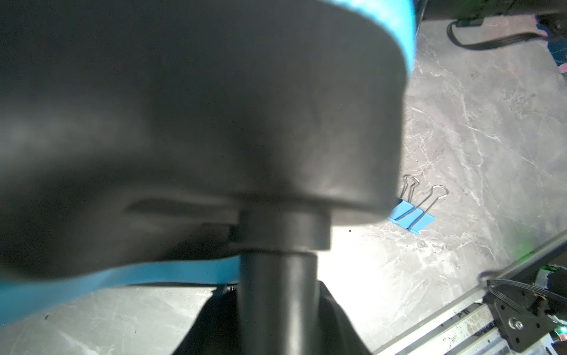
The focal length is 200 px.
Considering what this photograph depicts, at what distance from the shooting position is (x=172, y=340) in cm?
21.1

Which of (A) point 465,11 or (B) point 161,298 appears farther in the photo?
(B) point 161,298

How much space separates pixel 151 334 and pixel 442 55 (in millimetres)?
551

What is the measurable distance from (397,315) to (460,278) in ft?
0.354

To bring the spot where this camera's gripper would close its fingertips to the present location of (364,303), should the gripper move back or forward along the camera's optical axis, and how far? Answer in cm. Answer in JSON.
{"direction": "forward", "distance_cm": 15.4}

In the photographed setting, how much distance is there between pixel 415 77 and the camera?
0.314m

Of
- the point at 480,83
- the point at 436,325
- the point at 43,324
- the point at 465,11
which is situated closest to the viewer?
the point at 465,11

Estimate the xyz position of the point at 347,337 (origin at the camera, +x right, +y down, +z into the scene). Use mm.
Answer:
(23, 45, 60)

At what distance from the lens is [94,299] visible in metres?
0.206

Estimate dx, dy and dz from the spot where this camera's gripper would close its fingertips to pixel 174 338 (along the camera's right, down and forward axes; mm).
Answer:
(-104, 108, 117)

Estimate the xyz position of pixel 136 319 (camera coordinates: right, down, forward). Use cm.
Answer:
(-14.4, 13.9, 20.9)

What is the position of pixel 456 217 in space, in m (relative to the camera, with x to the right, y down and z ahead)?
(0.268, 0.052, 0.287)

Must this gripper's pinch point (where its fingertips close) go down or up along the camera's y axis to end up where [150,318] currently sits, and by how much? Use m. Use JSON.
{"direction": "down", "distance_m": 0.088}

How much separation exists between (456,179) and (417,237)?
0.110 meters

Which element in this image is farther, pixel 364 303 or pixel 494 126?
pixel 494 126

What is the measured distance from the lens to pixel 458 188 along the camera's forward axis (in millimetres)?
295

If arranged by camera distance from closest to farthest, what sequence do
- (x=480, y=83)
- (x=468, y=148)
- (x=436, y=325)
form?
1. (x=436, y=325)
2. (x=468, y=148)
3. (x=480, y=83)

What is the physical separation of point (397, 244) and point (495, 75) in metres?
0.339

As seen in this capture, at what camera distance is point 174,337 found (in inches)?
8.32

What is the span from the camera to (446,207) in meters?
0.287

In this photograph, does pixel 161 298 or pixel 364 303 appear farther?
pixel 364 303

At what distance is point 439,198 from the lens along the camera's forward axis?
0.287m

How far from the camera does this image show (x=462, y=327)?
0.846ft

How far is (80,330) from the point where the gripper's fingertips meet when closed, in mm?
240

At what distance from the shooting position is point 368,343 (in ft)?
0.790

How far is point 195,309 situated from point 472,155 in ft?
1.449

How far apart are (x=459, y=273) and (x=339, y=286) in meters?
0.178
